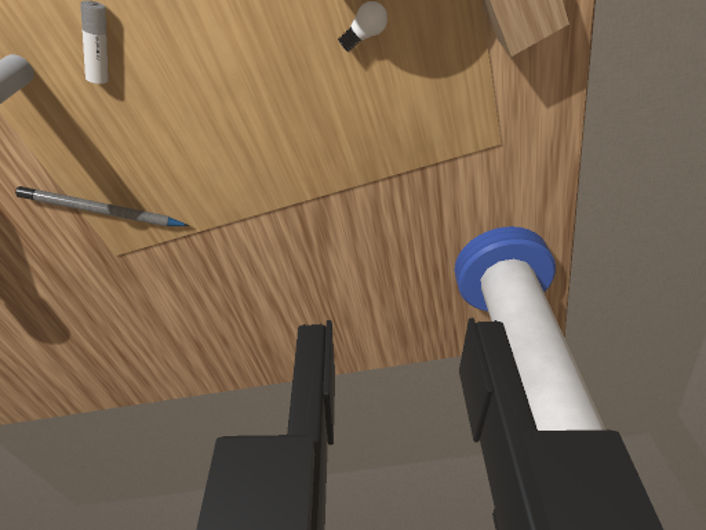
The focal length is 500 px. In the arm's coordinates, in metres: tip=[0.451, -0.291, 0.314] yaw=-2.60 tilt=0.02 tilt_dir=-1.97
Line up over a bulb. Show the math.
Bulb: pixel (364, 25)
Spot straight below the gripper: (361, 33)
Offset right in the picture ≈ 0.002 m
Offset up in the picture ≈ 0.006 m
Picture right, in the arm's axes = (cos(yaw), sin(yaw)) = (cos(-2.60), sin(-2.60)) = (-0.857, -0.516)
Picture up, in the arm's axes = (-sin(yaw), cos(yaw)) = (0.516, -0.857)
Move = offset right · picture right + offset up · picture up = 0.002 · (-0.857, -0.516) + 0.006 · (0.516, -0.857) = (0.001, -0.006) m
Goal = tip + move = (0.451, -0.291) + (0.001, -0.006) = (0.452, -0.297) m
Distance to move = √(0.001² + (-0.006)²) = 0.006 m
Lined up before moving (within 0.02 m)? 0.006 < 0.02, so yes
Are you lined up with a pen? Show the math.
Pen: pixel (97, 207)
Spot straight below the gripper: (361, 33)
Offset right in the picture ≈ -0.222 m
Offset up in the picture ≈ -0.134 m
Picture right, in the arm's axes = (cos(yaw), sin(yaw)) = (cos(-2.60), sin(-2.60)) = (-0.857, -0.516)
Picture up, in the arm's axes = (-sin(yaw), cos(yaw)) = (0.516, -0.857)
Move = offset right · picture right + offset up · picture up = -0.222 · (-0.857, -0.516) + (-0.134) · (0.516, -0.857) = (0.121, 0.229) m
Goal = tip + move = (0.451, -0.291) + (0.121, 0.229) = (0.572, -0.062) m
Distance to move = √(0.121² + 0.229²) = 0.259 m
Lined up (within 0.02 m)? 0.259 ≥ 0.02, so no
